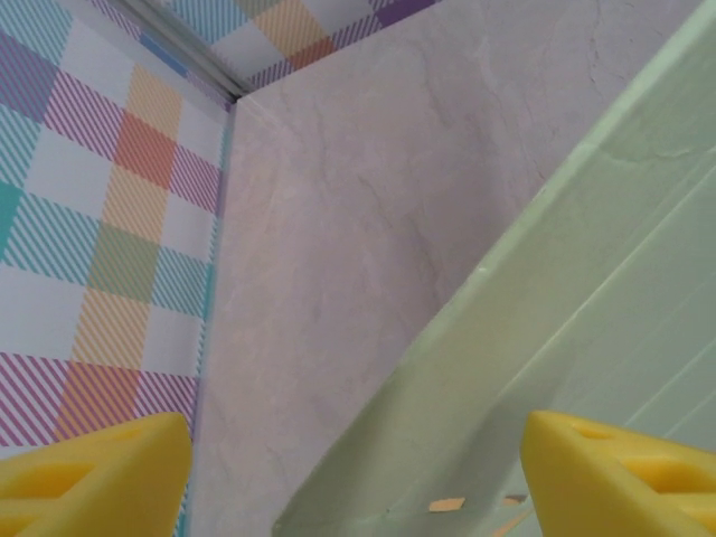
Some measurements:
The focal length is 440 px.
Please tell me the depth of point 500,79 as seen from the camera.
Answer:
50.6 cm
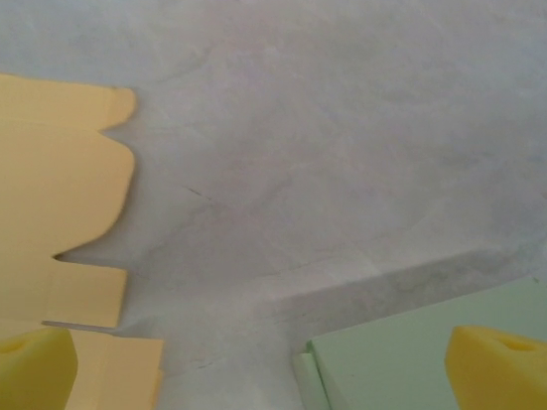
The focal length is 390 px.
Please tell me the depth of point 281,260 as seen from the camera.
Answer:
26.5 cm
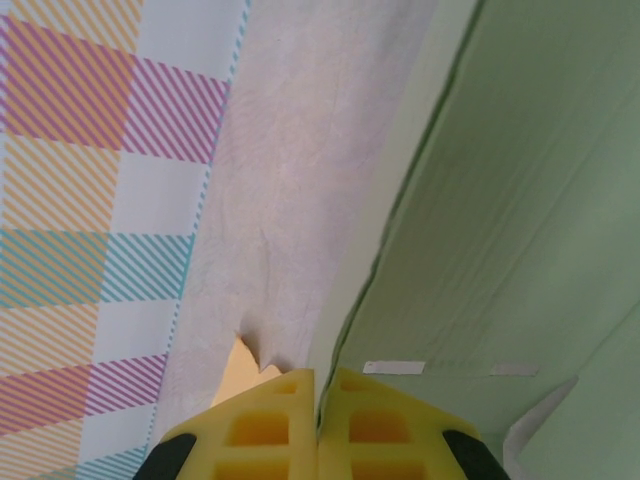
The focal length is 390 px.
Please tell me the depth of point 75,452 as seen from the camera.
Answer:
51.2 cm
